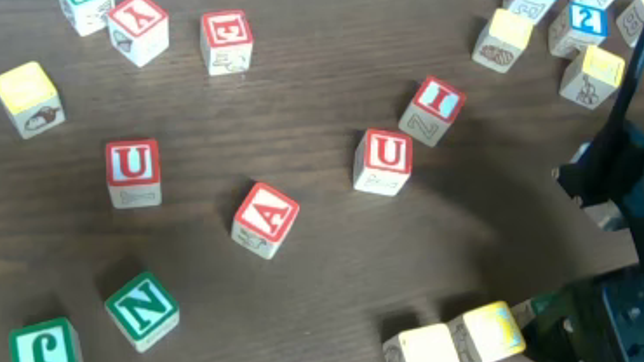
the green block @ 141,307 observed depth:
0.300 m
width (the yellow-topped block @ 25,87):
0.030 m
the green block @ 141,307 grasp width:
0.030 m
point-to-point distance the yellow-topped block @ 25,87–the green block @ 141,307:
0.157 m
